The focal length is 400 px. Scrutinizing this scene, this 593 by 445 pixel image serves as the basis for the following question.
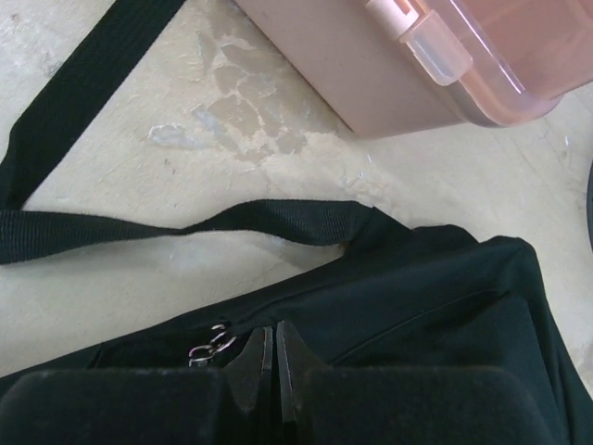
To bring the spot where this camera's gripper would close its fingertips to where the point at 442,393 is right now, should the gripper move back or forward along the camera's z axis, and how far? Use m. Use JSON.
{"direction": "back", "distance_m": 0.113}

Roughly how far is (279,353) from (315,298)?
11.0 cm

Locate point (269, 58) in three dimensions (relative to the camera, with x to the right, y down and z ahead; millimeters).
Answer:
(-17, -98, 242)

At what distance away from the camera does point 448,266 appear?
0.237m

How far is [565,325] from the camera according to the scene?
345mm

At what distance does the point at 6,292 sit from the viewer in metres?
0.183

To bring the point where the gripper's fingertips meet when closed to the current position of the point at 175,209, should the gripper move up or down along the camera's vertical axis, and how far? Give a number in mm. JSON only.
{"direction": "up", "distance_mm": 45}

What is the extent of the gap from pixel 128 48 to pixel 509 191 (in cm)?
28.9

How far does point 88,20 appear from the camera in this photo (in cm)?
20.1

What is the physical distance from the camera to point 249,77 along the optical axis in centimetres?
23.6

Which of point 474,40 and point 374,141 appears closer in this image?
point 474,40

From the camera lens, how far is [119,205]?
0.205m

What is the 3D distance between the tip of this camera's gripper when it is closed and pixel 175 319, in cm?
8.4

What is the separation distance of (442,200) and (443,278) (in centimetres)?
7.7

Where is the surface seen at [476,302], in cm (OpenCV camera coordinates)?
(10.7, 4.8, 24.1)

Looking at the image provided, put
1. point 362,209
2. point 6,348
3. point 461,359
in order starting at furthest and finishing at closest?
point 362,209
point 461,359
point 6,348

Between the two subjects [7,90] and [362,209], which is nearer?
[7,90]

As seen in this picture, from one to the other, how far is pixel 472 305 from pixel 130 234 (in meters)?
0.197

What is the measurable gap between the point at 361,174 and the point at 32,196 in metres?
0.188

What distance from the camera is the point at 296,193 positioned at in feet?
0.808

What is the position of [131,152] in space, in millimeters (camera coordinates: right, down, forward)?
(-87, -37, 208)

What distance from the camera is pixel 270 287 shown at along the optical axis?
0.737ft

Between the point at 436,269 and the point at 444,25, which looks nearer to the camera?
the point at 444,25

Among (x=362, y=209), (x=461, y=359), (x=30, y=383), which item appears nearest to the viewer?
(x=30, y=383)

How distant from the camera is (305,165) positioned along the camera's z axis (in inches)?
9.82

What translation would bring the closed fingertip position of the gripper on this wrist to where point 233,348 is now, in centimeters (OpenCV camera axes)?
(-2.4, 2.3, 4.7)

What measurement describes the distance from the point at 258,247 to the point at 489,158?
7.83 inches
